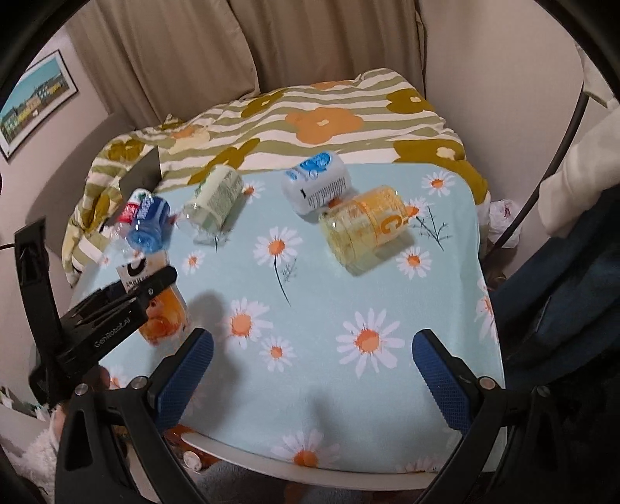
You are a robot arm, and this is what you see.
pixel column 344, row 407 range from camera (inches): 7.3
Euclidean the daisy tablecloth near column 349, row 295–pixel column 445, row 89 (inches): 46.0
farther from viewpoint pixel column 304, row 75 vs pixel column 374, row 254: pixel column 304, row 75
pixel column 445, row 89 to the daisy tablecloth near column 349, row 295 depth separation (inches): 20.3
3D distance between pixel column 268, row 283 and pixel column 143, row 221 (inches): 9.4
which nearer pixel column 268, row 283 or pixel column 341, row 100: pixel column 268, row 283
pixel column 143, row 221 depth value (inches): 12.1
